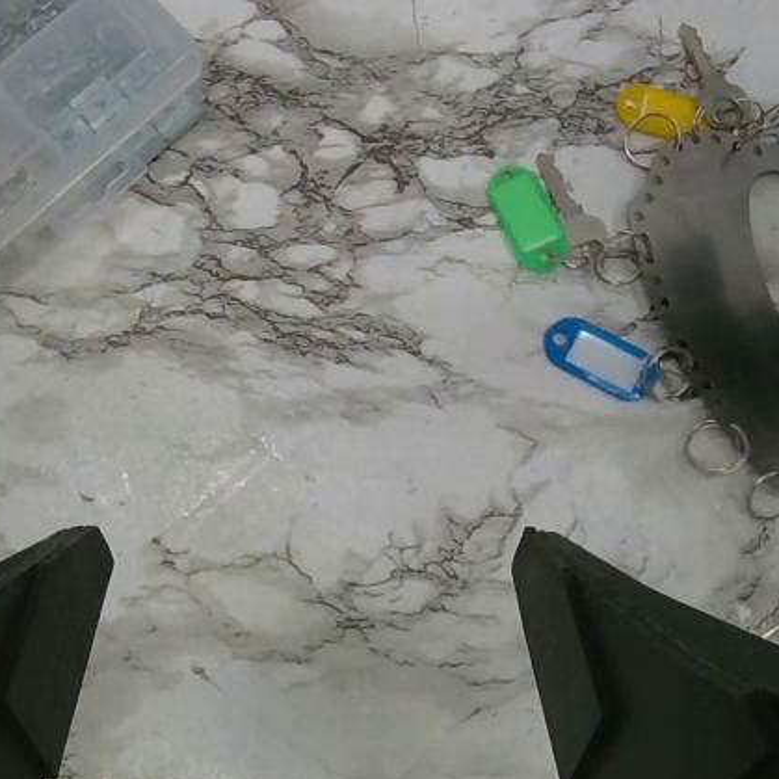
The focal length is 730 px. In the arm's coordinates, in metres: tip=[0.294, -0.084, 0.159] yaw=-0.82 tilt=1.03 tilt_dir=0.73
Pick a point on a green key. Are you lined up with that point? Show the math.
Green key: pixel (528, 218)
Spot straight below the gripper: (316, 559)
Error right in the image ≈ 0.089 m
Error up in the image ≈ 0.141 m
Image right, in the arm's axes = (cos(yaw), sin(yaw)) = (cos(-0.82), sin(-0.82)) = (0.682, -0.731)
Image up, in the arm's axes = (-sin(yaw), cos(yaw)) = (0.731, 0.682)
Move = error right * image right + error up * image up = 0.089 * (0.682, -0.731) + 0.141 * (0.731, 0.682) = (0.164, 0.031) m
Target = tip + move = (0.294, -0.084) + (0.164, 0.031) = (0.458, -0.053) m
Length of the move = sqrt(0.164^2 + 0.031^2) = 0.167 m
Lined up (within 0.02 m)? 0.167 >= 0.02, so no
